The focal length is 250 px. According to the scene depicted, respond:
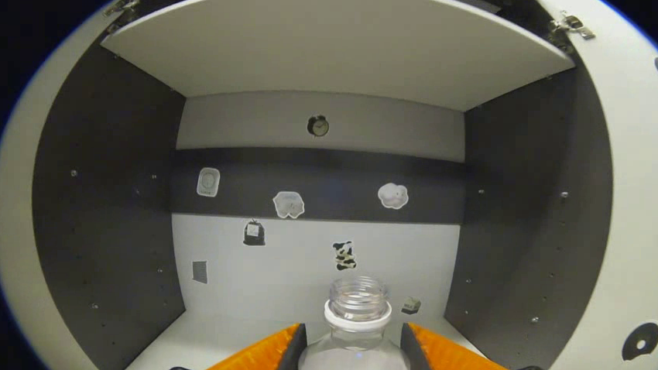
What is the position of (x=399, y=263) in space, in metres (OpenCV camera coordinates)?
(0.110, 0.140, 0.362)

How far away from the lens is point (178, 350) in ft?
0.742

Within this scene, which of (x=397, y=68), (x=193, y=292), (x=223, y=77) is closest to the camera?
(x=397, y=68)

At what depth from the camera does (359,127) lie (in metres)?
0.369

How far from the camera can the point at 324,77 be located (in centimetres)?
32.5

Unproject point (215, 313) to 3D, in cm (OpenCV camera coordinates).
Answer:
(-21.4, 25.0, 35.8)

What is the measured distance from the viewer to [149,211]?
0.966 feet

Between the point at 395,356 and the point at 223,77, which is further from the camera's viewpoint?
the point at 223,77

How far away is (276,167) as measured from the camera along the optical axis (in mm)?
367

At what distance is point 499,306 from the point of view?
0.741 ft

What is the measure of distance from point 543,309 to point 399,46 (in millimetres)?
358

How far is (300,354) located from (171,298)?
0.349m

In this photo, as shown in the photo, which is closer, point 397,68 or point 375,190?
point 397,68

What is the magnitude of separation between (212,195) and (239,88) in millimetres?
200

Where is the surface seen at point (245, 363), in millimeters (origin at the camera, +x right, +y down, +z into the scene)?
(-41, 88, 80)

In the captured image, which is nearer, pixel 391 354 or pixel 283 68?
pixel 391 354

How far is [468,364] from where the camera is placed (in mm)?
68

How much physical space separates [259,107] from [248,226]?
21.3 centimetres

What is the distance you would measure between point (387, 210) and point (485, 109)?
0.792ft

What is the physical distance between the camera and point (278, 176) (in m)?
0.366

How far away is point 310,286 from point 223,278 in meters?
0.149

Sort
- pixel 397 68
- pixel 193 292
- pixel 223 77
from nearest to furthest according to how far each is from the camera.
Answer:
pixel 397 68 → pixel 223 77 → pixel 193 292

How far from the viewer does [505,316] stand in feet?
0.686
